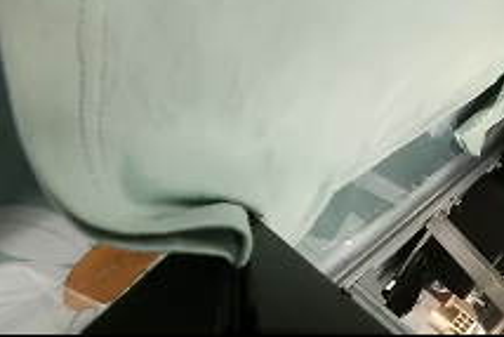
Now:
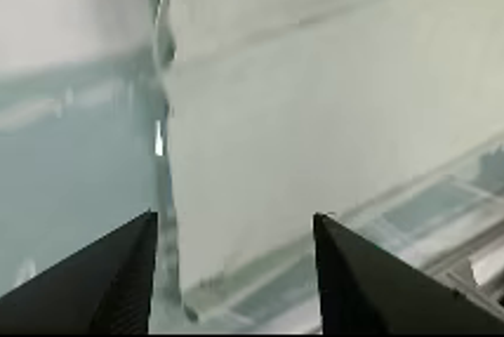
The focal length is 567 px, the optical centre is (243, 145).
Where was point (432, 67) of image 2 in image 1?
[427, 17]
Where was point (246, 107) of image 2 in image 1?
[160, 48]
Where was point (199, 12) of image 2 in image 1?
out of view
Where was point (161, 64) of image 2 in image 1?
out of view
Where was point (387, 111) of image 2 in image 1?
[360, 81]
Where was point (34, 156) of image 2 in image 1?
out of view
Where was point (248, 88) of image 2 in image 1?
[173, 3]
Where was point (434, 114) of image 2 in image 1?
[402, 89]
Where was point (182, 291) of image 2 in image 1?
out of view
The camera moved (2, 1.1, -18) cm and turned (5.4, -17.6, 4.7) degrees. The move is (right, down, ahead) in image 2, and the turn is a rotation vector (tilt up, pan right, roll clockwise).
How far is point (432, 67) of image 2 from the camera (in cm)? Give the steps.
Same point in image 1: (427, 17)
Lens distortion: small
Corrected for the turn = (427, 17) rotated by (-5.4, 17.6, -4.7) degrees = (631, 32)
Parallax in x = 631 - 432 = 199 px
Pixels from centre = 631 - 243 = 388 px
Depth = (focal length * move right - pixels from centre * move ahead) / parallax = (567 * 2 - 388 * (-18)) / 199 = (1134 - (-6984)) / 199 = 8118 / 199 = 40.8 cm
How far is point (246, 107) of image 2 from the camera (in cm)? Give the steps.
Same point in image 1: (160, 48)
Lens distortion: small
Corrected for the turn = (160, 48) rotated by (-5.4, 17.6, -4.7) degrees = (330, 102)
Parallax in x = 330 - 246 = 84 px
Pixels from centre = 330 - 243 = 87 px
Depth = (focal length * move right - pixels from centre * move ahead) / parallax = (567 * 2 - 87 * (-18)) / 84 = (1134 - (-1566)) / 84 = 2700 / 84 = 32.1 cm
